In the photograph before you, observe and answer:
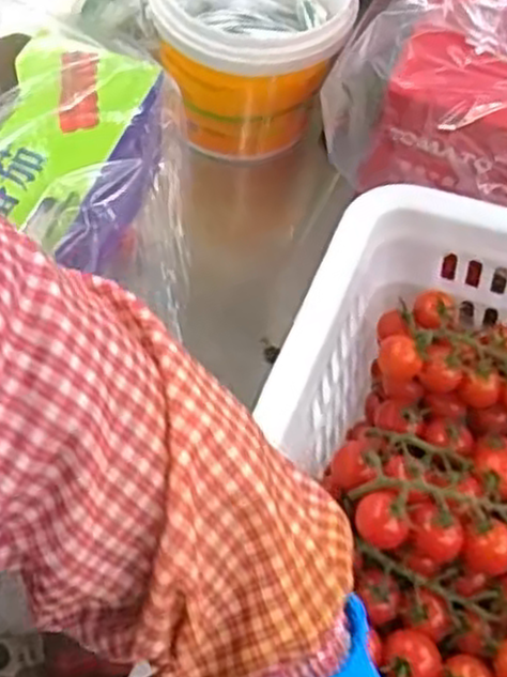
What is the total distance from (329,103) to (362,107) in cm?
3.5

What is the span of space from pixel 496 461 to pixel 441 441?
1.49 inches

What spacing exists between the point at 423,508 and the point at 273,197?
405 millimetres

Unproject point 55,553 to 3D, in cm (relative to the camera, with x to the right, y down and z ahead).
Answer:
(-6.1, 6.4, 26.7)

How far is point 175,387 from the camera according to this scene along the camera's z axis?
28.9cm

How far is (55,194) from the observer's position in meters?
0.409

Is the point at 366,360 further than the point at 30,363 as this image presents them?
Yes

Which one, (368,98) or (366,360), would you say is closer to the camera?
(368,98)

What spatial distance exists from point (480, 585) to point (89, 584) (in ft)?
0.909

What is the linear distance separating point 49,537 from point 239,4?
1.810 ft

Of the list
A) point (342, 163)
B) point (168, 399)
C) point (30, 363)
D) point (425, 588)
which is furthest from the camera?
point (342, 163)

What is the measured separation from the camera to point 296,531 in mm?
308

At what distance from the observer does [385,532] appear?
1.554 ft

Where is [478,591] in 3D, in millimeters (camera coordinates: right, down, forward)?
(116, 129, 493)

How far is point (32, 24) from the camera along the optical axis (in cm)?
47.9

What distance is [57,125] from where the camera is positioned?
1.429ft

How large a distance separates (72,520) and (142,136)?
232 mm

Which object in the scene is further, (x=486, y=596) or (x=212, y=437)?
(x=486, y=596)

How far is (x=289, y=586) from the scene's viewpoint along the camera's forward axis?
11.76 inches

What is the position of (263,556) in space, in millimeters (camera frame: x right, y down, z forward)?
(2, 69, 297)

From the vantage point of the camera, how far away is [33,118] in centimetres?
43.3

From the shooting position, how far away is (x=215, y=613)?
0.999 ft

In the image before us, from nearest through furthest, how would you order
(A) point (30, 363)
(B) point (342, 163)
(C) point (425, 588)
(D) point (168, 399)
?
(A) point (30, 363)
(D) point (168, 399)
(C) point (425, 588)
(B) point (342, 163)
